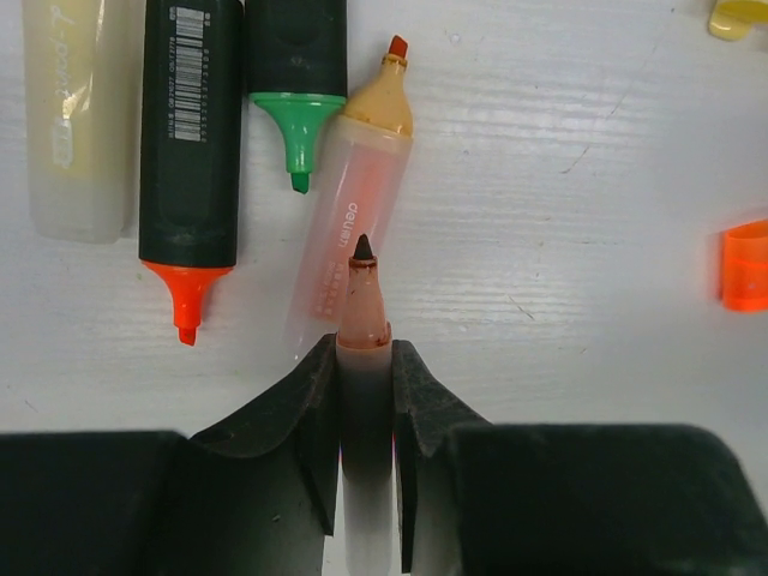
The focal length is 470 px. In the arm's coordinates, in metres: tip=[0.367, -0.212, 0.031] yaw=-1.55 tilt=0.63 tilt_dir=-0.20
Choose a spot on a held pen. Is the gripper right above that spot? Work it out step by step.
Held pen: pixel (363, 300)
Where the gripper would land: (369, 345)
Offset right in the image ≈ -0.004 m
Offset up in the image ≈ 0.022 m
Image right, in the arm's axes = (cos(yaw), sin(yaw)) = (cos(-1.55), sin(-1.55)) = (0.021, -1.000)
Image up, in the arm's axes = (-sin(yaw), cos(yaw)) = (1.000, 0.021)
Move = offset right × image right + offset up × image up = -0.004 × (0.021, -1.000) + 0.022 × (1.000, 0.021) = (0.022, 0.004) m
Goal = tip + move = (0.367, -0.212) + (0.022, 0.004) = (0.389, -0.208) m
Length of the move = √(0.022² + 0.004²) = 0.022 m
Lined up (within 0.02 m)? 0.022 ≥ 0.02, so no
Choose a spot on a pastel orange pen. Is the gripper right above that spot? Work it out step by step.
Pastel orange pen: pixel (348, 204)
Where the gripper would land: (369, 345)
Offset right in the image ≈ -0.005 m
Offset up in the image ≈ 0.044 m
Image right, in the arm's axes = (cos(yaw), sin(yaw)) = (cos(-1.55), sin(-1.55)) = (0.021, -1.000)
Image up, in the arm's axes = (-sin(yaw), cos(yaw)) = (1.000, 0.021)
Move = offset right × image right + offset up × image up = -0.005 × (0.021, -1.000) + 0.044 × (1.000, 0.021) = (0.044, 0.006) m
Goal = tip + move = (0.367, -0.212) + (0.044, 0.006) = (0.411, -0.206) m
Length of the move = √(0.044² + 0.006²) = 0.044 m
Lined up (within 0.02 m)? 0.044 ≥ 0.02, so no
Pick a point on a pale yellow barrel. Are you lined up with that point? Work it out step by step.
Pale yellow barrel: pixel (75, 120)
Where the gripper would land: (369, 345)
Offset right in the image ≈ -0.077 m
Offset up in the image ≈ 0.068 m
Image right, in the arm's axes = (cos(yaw), sin(yaw)) = (cos(-1.55), sin(-1.55)) = (0.021, -1.000)
Image up, in the arm's axes = (-sin(yaw), cos(yaw)) = (1.000, 0.021)
Move = offset right × image right + offset up × image up = -0.077 × (0.021, -1.000) + 0.068 × (1.000, 0.021) = (0.066, 0.078) m
Goal = tip + move = (0.367, -0.212) + (0.066, 0.078) = (0.433, -0.134) m
Length of the move = √(0.066² + 0.078²) = 0.102 m
Lined up (within 0.02 m)? 0.102 ≥ 0.02, so no
